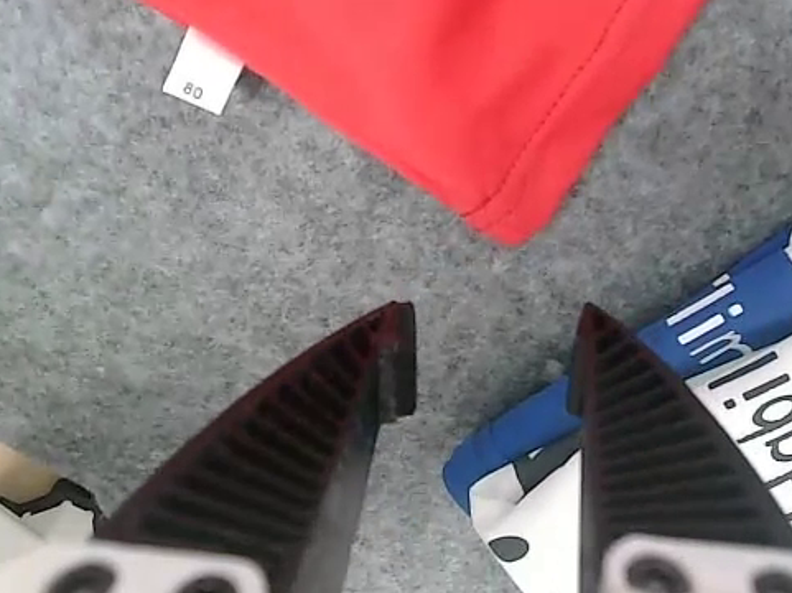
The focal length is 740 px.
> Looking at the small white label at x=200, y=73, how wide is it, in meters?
0.015 m
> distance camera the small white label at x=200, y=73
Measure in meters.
0.183 m
